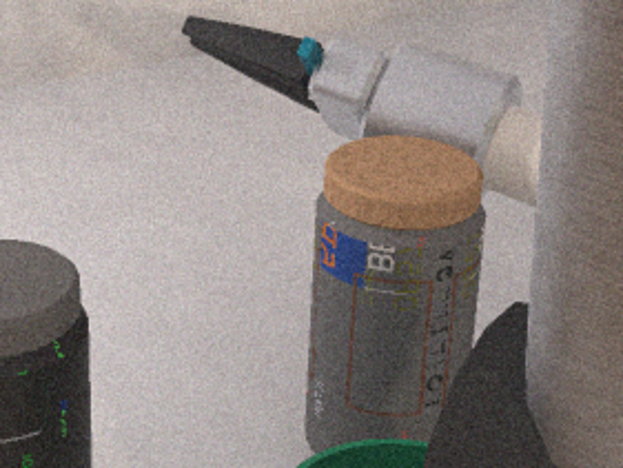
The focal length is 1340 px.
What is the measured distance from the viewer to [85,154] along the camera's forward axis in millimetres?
886

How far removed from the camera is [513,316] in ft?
1.029

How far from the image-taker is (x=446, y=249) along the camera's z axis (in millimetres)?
535

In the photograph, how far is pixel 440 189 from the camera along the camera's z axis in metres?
0.533

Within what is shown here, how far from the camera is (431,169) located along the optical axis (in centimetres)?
55.0

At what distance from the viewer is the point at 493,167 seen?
0.612m

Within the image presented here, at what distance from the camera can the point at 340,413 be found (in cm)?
57.4

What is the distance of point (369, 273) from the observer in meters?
0.539
